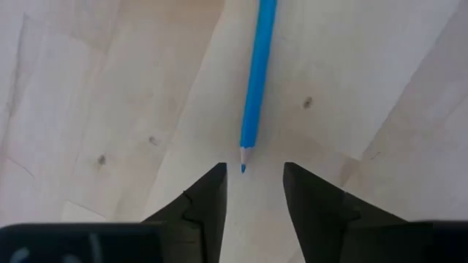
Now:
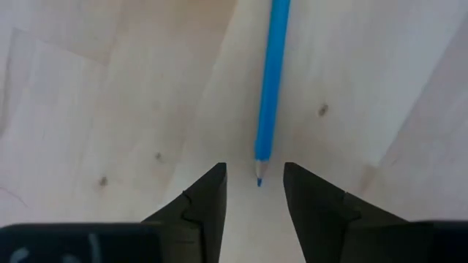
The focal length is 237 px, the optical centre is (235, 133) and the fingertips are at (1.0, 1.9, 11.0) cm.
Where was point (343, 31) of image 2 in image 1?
[329, 30]
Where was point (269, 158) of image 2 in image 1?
[253, 146]
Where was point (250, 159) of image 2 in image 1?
[235, 147]
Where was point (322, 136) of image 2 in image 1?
[306, 128]
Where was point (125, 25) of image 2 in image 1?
[123, 19]
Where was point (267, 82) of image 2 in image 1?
[253, 76]
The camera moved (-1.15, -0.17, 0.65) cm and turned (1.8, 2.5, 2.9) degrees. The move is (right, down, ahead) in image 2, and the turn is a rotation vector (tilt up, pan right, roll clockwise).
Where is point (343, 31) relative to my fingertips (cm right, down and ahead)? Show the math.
Match in image 1: (329, 30)
Lens distortion: small
Corrected for the turn = (329, 30) rotated by (-1.8, -2.5, -2.9) degrees = (311, 36)
Disparity in x = 311 - 343 = -32 px
Pixels from centre = 311 - 235 = 76 px
Depth = (focal length * move right - pixels from centre * move ahead) / disparity = (237 * (-1.15) - 76 * 0.65) / (-32) = (-272.55 - 49.4) / (-32) = -321.95 / (-32) = 10.1 cm
Right of the camera = (x - centre x) * depth / focal length = (343 - 235) * 10.1 / 237 = 4.6 cm
Down from the camera = (y - centre y) * depth / focal length = (31 - 133) * 10.1 / 237 = -4.3 cm
From the fingertips = (right, down, depth) - fingertips = (4.6, -4.3, 10.1) - (1.0, 1.9, 11.0) = (3.6, -6.2, -0.9) cm
If I closed now, would that point be between the fingertips? no
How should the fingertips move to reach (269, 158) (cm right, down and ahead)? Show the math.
Match in image 1: (253, 146)
Lens distortion: small
Corrected for the turn = (253, 146) rotated by (-1.8, -2.5, -2.9) degrees = (243, 153)
Disparity in x = 243 - 269 = -26 px
Pixels from centre = 243 - 235 = 8 px
Depth = (focal length * move right - pixels from centre * move ahead) / disparity = (237 * (-1.15) - 8 * 0.65) / (-26) = (-272.55 - 5.2) / (-26) = -277.75 / (-26) = 10.7 cm
Right of the camera = (x - centre x) * depth / focal length = (269 - 235) * 10.7 / 237 = 1.5 cm
Down from the camera = (y - centre y) * depth / focal length = (158 - 133) * 10.7 / 237 = 1.1 cm
From the fingertips = (right, down, depth) - fingertips = (1.5, 1.1, 10.7) - (1.0, 1.9, 11.0) = (0.5, -0.8, -0.3) cm
If I closed now, would that point be between the fingertips? yes
